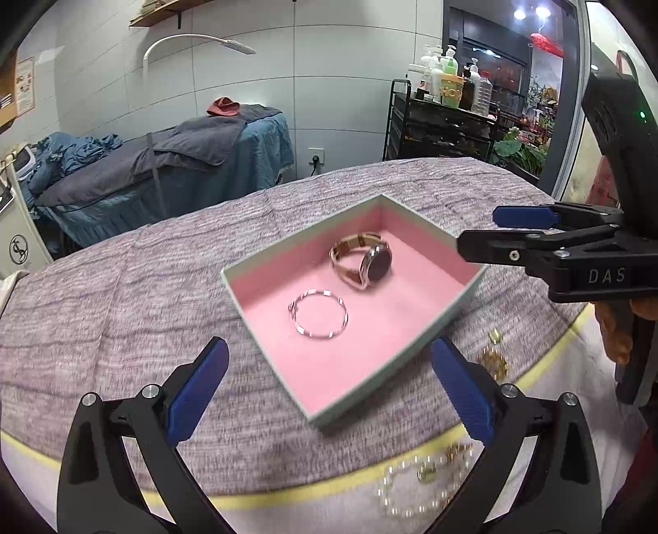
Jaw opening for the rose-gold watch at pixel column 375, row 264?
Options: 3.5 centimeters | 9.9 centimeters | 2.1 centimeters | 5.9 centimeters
5.9 centimeters
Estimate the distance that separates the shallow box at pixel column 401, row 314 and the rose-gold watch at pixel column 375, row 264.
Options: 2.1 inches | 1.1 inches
2.1 inches
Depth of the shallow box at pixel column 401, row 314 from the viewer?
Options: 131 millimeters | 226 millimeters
226 millimeters
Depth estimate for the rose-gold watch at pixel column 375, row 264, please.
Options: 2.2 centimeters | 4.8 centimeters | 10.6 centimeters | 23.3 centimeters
23.3 centimeters
